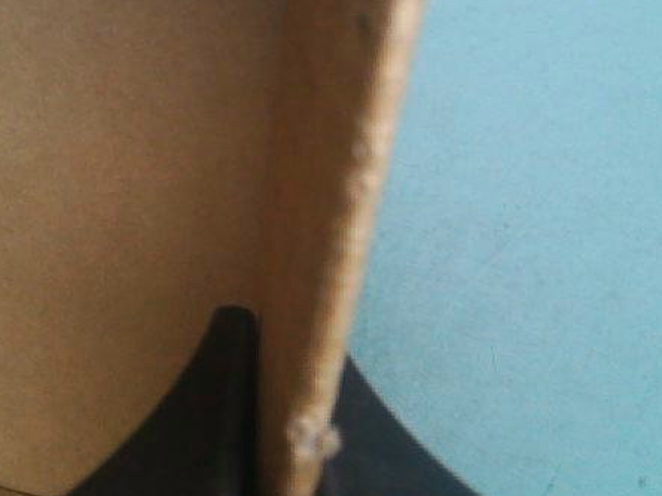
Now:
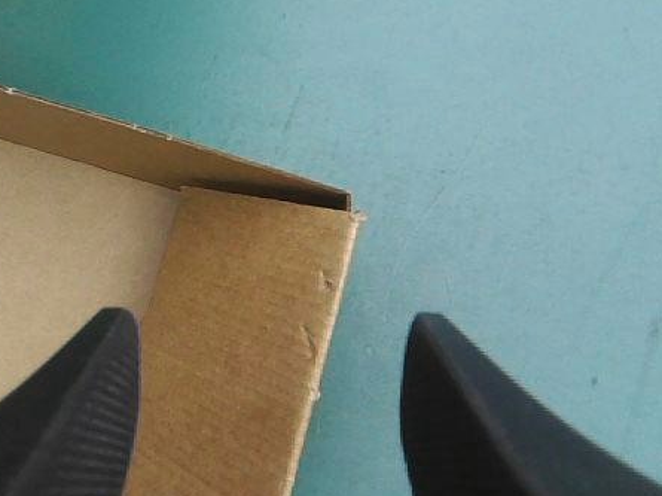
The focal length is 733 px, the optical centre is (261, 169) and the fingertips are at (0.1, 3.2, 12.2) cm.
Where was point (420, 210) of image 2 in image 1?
[474, 267]
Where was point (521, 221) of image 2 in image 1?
[587, 293]
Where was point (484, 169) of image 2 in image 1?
[553, 228]
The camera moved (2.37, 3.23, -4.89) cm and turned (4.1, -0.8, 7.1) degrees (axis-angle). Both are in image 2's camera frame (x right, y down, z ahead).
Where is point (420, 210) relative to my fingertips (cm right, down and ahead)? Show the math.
Same point in image 1: (474, 267)
Lens distortion: small
Without the rotation = (474, 267) rotated by (-4.1, 0.8, -7.1) degrees = (501, 293)
Parallax in y = 293 - 210 = 83 px
Pixels from centre = 293 - 169 = 124 px
Depth = (focal length × move down - pixels from centre × move ahead) / parallax = (733 × 3.23 - 124 × (-4.89)) / 83 = (2367.59 - (-606.36)) / 83 = 2973.95 / 83 = 35.8 cm
Right of the camera = (x - centre x) × depth / focal length = (420 - 261) × 35.8 / 733 = 7.8 cm
Down from the camera = (y - centre y) × depth / focal length = (210 - 169) × 35.8 / 733 = 2.0 cm
From the fingertips = (right, down, depth) - fingertips = (7.8, 2.0, 35.8) - (0.1, 3.2, 12.2) = (7.7, -1.2, 23.6) cm
Is that point where the fingertips would close? no
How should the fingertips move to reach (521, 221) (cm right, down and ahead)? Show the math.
Same point in image 1: (587, 293)
Lens distortion: small
Without the rotation = (587, 293) rotated by (-4.1, 0.8, -7.1) degrees = (620, 306)
Parallax in x = 620 - 521 = 99 px
Pixels from centre = 620 - 261 = 359 px
Depth = (focal length × move right - pixels from centre × move ahead) / parallax = (733 × 2.37 - 359 × (-4.89)) / 99 = (1737.21 - (-1755.51)) / 99 = 3492.72 / 99 = 35.3 cm
Right of the camera = (x - centre x) × depth / focal length = (521 - 261) × 35.3 / 733 = 12.5 cm
Down from the camera = (y - centre y) × depth / focal length = (221 - 169) × 35.3 / 733 = 2.5 cm
From the fingertips = (right, down, depth) - fingertips = (12.5, 2.5, 35.3) - (0.1, 3.2, 12.2) = (12.4, -0.7, 23.1) cm
Is that point where the fingertips would close? no
